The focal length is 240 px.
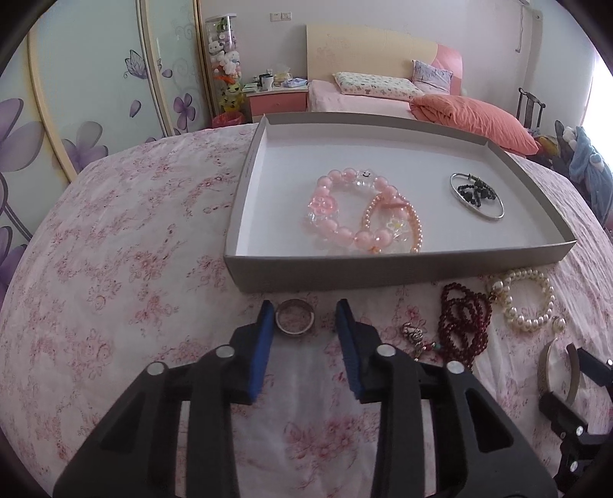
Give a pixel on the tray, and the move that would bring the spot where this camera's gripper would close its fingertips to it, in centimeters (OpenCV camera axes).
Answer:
(383, 268), offset (4.1, -2.5, -1.3)

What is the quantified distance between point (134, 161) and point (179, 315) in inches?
11.26

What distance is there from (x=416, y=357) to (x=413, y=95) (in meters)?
1.85

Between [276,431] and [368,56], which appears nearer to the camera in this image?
[276,431]

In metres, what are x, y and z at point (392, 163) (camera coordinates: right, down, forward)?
(0.092, -0.091, 0.225)

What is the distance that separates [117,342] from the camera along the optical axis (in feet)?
0.36

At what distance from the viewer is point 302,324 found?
4.88 inches

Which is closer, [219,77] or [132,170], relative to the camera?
[132,170]

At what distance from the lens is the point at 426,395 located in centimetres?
6.1

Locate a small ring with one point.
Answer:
[294,321]

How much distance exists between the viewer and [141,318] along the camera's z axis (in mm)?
121

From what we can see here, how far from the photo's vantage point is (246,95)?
4.791 feet

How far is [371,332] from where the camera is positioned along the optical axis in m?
0.09

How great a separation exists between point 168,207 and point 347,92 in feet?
5.29

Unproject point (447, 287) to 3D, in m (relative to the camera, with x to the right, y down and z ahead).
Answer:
(0.092, 0.025, 0.132)

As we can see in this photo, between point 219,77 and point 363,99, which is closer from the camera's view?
point 363,99

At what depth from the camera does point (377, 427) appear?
3.42 inches

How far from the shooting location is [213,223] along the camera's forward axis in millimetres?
173

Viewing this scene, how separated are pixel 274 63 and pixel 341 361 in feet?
7.16
